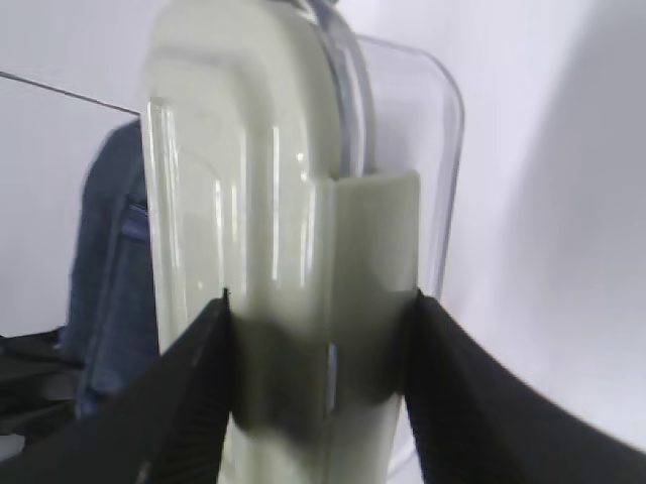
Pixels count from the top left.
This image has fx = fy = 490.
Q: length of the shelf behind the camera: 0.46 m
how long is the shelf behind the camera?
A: 0.46 m
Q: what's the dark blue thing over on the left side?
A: it looks like a piece of dark blue fabric, maybe clothing.
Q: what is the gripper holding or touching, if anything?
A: a pale greenish-white plastic object
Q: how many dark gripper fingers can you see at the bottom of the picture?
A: there are two dark fingers at the bottom.
Q: the depth at point x=167, y=168 (cm)?
A: 13.5 cm
Q: i need the depth for the spot at x=293, y=231
Give it in cm.
A: 8.7 cm
